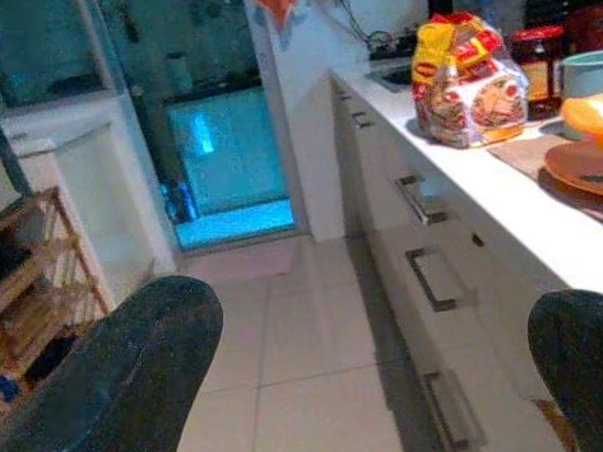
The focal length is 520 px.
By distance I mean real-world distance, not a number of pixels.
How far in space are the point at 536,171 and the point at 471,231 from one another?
8.3 centimetres

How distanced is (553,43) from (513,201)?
300 mm

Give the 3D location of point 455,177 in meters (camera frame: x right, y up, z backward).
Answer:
(0.150, 0.047, -0.498)

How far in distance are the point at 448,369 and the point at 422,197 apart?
28.3 centimetres

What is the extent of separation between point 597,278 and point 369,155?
84.8 cm

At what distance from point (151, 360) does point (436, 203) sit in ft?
1.692

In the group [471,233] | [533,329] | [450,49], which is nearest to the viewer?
[533,329]

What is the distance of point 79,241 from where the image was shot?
1.602 m

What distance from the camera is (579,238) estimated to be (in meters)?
0.330

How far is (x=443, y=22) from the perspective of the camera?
596 mm

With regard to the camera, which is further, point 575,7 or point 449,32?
point 575,7

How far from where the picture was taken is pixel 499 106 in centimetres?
57.1

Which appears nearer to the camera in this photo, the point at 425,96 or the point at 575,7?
the point at 425,96

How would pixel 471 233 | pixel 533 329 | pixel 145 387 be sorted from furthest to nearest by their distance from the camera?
pixel 471 233
pixel 533 329
pixel 145 387

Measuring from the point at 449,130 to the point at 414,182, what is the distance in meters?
0.093

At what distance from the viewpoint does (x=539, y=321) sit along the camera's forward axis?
0.316 feet

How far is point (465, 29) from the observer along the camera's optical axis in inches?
22.32

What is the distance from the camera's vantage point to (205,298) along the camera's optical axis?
0.092 metres

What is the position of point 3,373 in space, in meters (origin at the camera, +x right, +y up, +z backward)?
(-0.695, -0.347, -1.238)

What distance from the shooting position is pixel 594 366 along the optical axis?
7.8 centimetres

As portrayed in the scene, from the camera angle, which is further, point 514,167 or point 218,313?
point 514,167

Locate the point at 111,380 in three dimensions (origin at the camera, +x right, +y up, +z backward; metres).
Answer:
(-0.023, -0.019, -0.065)

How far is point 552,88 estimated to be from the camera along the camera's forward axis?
24.35 inches
